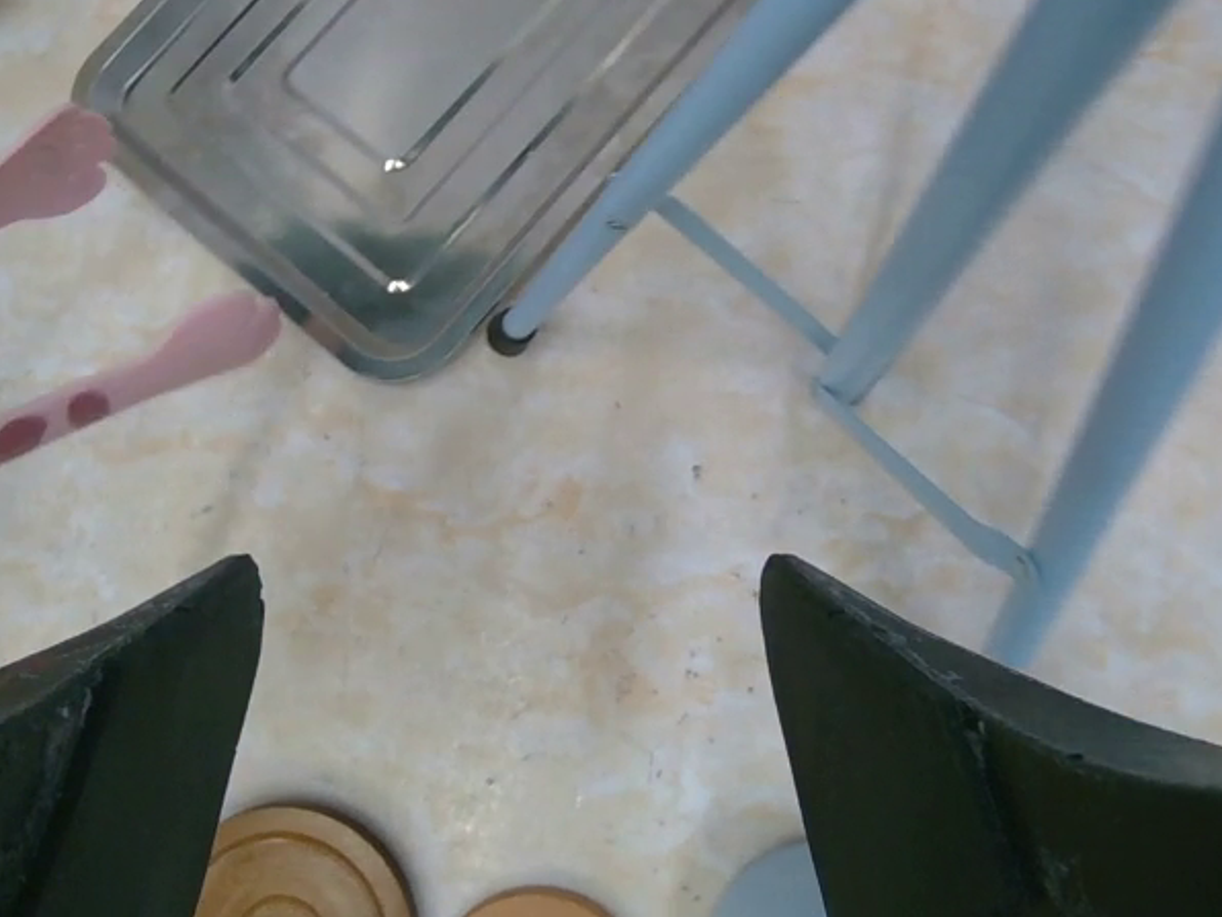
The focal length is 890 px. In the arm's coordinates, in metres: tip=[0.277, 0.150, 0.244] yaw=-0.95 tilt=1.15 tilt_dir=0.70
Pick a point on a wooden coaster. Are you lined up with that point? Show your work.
Wooden coaster: at (300, 872)
Going straight down, the gripper lands at: (606, 643)
Error right in the image ~ -0.124 m
Error up in the image ~ -0.091 m
Image right, in the arm's axes = (cos(yaw), sin(yaw)) = (cos(-0.95), sin(-0.95)) = (0.582, -0.813)
Image up, in the arm's axes = (-sin(yaw), cos(yaw)) = (0.813, 0.582)
Move = error right * image right + error up * image up = -0.124 * (0.582, -0.813) + (-0.091) * (0.813, 0.582) = (-0.146, 0.048) m
Target = tip + move = (0.277, 0.150) + (-0.146, 0.048) = (0.131, 0.198) m
Distance to move = sqrt((-0.146)**2 + 0.048**2) = 0.154 m
Lined up (within 0.02 m)? 0.154 >= 0.02, so no
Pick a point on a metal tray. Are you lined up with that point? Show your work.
Metal tray: at (378, 107)
Going straight down, the gripper lands at: (606, 643)
Error right in the image ~ -0.106 m
Error up in the image ~ 0.257 m
Image right, in the arm's axes = (cos(yaw), sin(yaw)) = (cos(-0.95), sin(-0.95)) = (0.582, -0.813)
Image up, in the arm's axes = (-sin(yaw), cos(yaw)) = (0.813, 0.582)
Move = error right * image right + error up * image up = -0.106 * (0.582, -0.813) + 0.257 * (0.813, 0.582) = (0.147, 0.236) m
Target = tip + move = (0.277, 0.150) + (0.147, 0.236) = (0.424, 0.386) m
Distance to move = sqrt(0.147**2 + 0.236**2) = 0.278 m
Lined up (within 0.02 m)? 0.278 >= 0.02, so no
